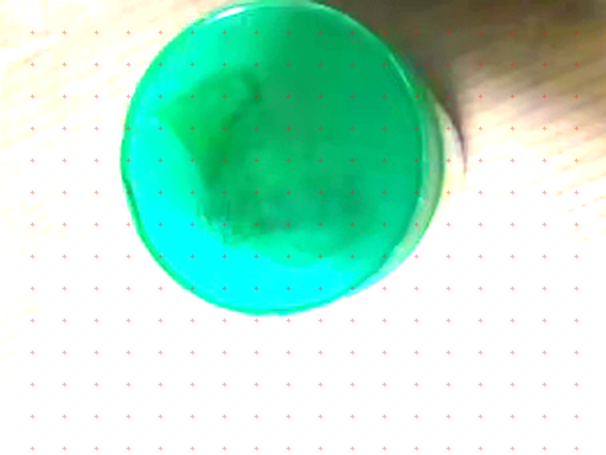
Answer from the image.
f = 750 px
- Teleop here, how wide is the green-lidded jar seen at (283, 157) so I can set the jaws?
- about 66 mm
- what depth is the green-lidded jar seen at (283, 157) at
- about 150 mm
